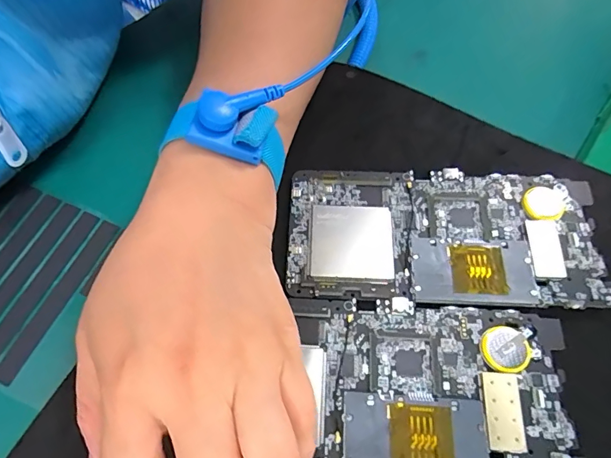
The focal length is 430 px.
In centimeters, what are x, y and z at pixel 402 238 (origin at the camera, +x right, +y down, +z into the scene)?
(4.9, 0.5, 22.1)

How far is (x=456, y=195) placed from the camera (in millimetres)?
232

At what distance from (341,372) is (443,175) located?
0.118 m

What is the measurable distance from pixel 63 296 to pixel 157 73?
0.148m

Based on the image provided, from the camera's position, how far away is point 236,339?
0.502 feet

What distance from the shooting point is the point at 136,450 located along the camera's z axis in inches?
5.37

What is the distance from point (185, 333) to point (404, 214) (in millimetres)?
130

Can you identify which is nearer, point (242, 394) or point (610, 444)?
point (242, 394)

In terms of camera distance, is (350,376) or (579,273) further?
(579,273)

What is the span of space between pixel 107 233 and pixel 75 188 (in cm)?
3.4

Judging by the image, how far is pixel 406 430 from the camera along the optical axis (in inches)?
7.02

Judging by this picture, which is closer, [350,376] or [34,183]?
[350,376]

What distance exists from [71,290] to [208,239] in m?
0.100

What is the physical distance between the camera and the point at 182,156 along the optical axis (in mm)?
180

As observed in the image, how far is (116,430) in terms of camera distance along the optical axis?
0.140 meters

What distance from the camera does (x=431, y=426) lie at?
0.179 metres

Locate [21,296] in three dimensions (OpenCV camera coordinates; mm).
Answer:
(-144, 34, 213)

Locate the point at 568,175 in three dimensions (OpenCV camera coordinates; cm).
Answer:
(14.0, -2.9, 23.4)

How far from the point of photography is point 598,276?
0.209 m

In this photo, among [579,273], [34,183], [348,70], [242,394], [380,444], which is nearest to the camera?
[242,394]

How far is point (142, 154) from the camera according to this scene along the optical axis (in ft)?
0.828

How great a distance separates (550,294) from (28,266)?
261 millimetres

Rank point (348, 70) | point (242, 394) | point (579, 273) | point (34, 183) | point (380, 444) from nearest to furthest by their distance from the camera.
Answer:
point (242, 394) < point (380, 444) < point (579, 273) < point (34, 183) < point (348, 70)
